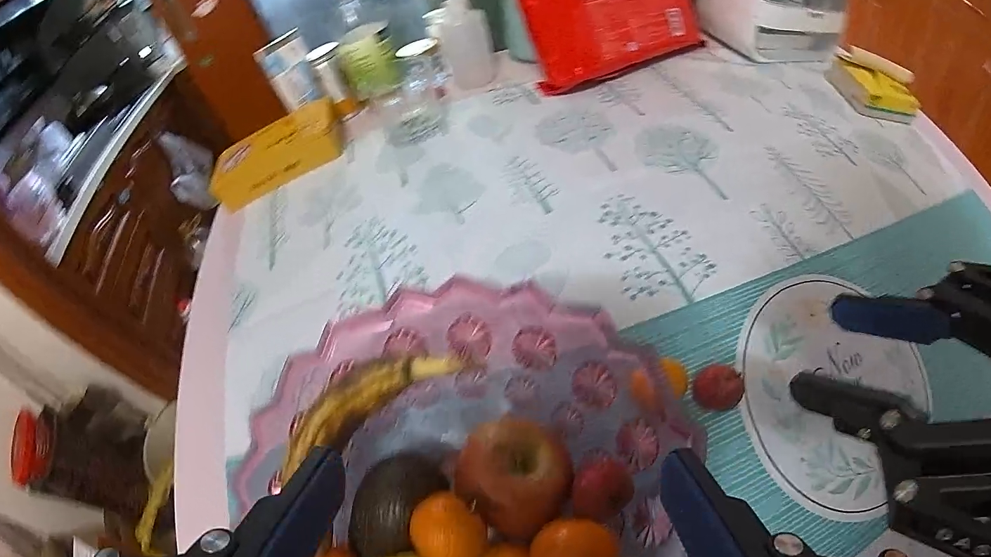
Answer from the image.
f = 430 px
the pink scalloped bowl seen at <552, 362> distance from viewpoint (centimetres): 26.1
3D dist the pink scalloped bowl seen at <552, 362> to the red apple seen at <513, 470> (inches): 2.9
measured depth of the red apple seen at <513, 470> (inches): 8.5
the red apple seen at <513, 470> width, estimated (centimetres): 6.1
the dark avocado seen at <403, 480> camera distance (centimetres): 23.1
